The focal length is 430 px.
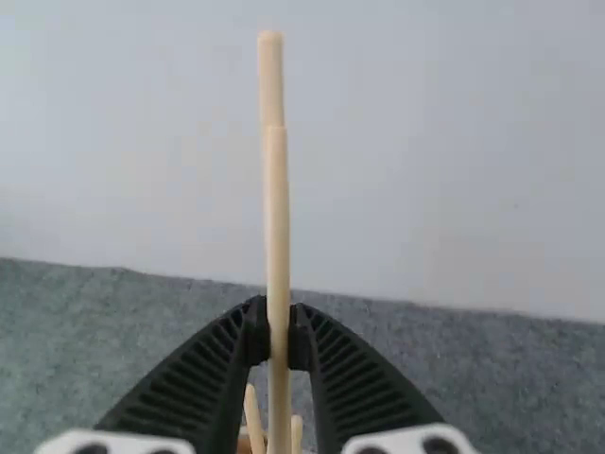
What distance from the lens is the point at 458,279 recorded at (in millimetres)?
432

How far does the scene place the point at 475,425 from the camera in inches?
13.36

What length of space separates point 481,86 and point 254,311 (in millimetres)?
266

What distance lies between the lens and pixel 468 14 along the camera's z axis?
0.28 meters

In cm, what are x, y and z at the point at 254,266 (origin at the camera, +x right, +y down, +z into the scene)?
(-6.3, 4.3, 46.9)

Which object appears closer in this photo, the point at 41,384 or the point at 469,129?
the point at 469,129

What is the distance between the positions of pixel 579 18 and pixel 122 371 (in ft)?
1.46

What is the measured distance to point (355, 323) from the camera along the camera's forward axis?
0.41 meters

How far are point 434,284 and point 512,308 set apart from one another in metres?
0.08

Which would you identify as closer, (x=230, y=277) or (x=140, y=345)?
(x=140, y=345)

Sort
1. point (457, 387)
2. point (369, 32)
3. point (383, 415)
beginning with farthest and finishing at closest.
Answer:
1. point (457, 387)
2. point (369, 32)
3. point (383, 415)

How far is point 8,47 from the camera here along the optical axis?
1.133 ft

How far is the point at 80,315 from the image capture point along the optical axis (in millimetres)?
431

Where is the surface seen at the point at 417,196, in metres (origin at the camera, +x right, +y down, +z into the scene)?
(0.093, -0.027, 0.375)

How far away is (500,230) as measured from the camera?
0.38 metres

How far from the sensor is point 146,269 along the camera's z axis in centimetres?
47.8

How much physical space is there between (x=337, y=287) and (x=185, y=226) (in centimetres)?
17.2

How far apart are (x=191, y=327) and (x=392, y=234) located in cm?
21.5

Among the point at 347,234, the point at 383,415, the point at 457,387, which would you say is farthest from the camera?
the point at 347,234

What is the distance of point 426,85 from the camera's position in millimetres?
314

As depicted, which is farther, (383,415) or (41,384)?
(41,384)

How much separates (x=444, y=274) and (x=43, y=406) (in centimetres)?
38.1

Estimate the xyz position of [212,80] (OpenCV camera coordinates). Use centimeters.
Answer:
(-7.8, -11.5, 33.6)
